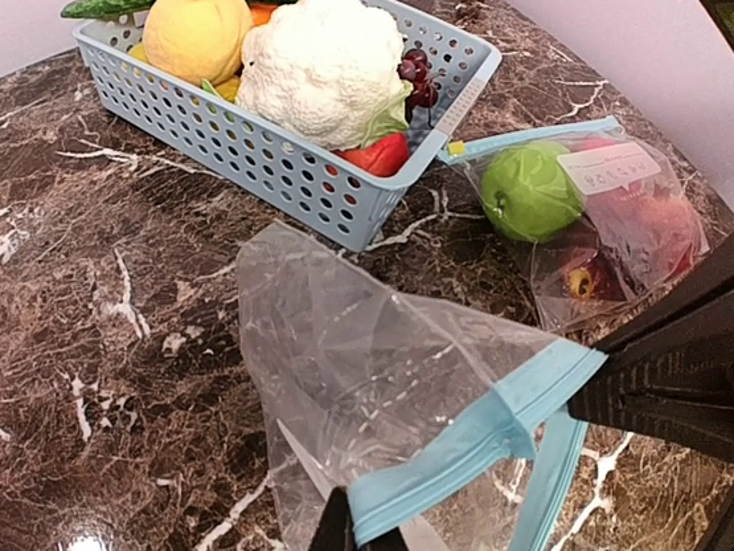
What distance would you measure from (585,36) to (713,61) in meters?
0.215

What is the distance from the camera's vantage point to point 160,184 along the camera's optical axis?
308 millimetres

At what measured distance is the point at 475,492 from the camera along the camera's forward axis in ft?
0.793

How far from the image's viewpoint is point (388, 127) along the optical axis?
0.235 meters

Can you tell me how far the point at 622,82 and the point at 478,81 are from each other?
17.33 inches

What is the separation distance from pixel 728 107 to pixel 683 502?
0.505 metres

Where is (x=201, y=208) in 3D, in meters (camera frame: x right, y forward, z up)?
(-0.117, 0.304, 0.047)

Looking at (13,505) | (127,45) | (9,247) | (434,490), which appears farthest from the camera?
(127,45)

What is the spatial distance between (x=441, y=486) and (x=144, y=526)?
0.647 feet

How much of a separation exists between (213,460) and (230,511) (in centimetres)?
3.0

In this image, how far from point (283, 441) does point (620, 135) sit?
14.07 inches

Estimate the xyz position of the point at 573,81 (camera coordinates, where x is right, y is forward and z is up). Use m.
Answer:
(0.266, 0.503, 0.244)

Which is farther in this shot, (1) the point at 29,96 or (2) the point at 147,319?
(1) the point at 29,96

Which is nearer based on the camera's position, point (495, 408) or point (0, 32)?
point (495, 408)

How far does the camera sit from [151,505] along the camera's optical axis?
0.204 meters

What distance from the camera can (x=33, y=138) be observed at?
30.8 centimetres

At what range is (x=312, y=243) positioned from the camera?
302 millimetres

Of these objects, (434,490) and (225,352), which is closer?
(434,490)

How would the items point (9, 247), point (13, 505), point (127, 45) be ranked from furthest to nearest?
point (127, 45) > point (9, 247) > point (13, 505)

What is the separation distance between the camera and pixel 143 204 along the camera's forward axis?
0.297m

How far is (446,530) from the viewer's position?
0.228 meters

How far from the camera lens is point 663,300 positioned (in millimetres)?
108

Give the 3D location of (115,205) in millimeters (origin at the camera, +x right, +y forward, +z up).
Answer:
(-182, 291, 50)
